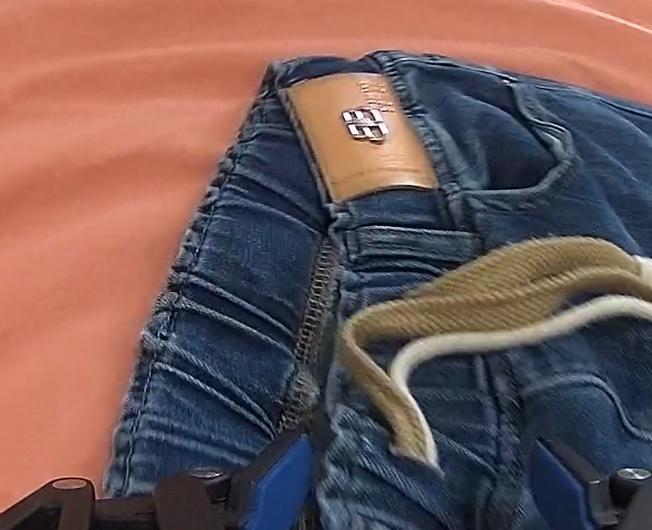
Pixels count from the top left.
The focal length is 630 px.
In the real scene, the elastic waistband near (233,316) and the point at (185,380) are separated by 2.7cm, point to point.
The depth of the elastic waistband near (233,316) is 20.8cm.
The point at (484,359) lies at a distance from the khaki drawstring near (553,300) of about 3.6cm.
